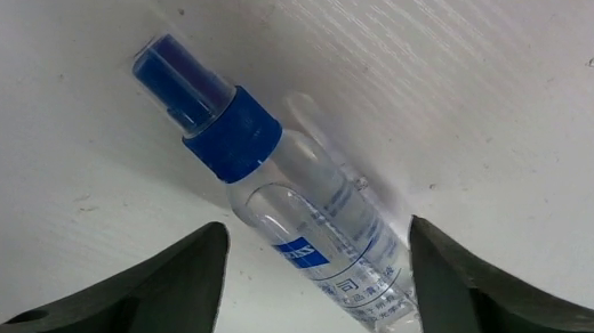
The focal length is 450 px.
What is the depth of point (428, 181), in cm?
16.1
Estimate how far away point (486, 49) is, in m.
0.134
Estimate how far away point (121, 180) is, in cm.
14.9
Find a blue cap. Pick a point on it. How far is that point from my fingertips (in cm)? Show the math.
Where the fingertips would meet: pixel (317, 229), depth ≈ 14.9 cm
Blue cap: pixel (231, 132), depth ≈ 12.0 cm
Ahead = object depth - fingertip depth = 12.0 - 14.9 = -2.9 cm
Right of the fingertips ≈ -2.2 cm
Down from the fingertips ≈ -2.9 cm
Straight-line distance = √(ahead² + right² + down²) = √((-2.9)² + (-2.2)² + (-2.9)²) = 4.7 cm
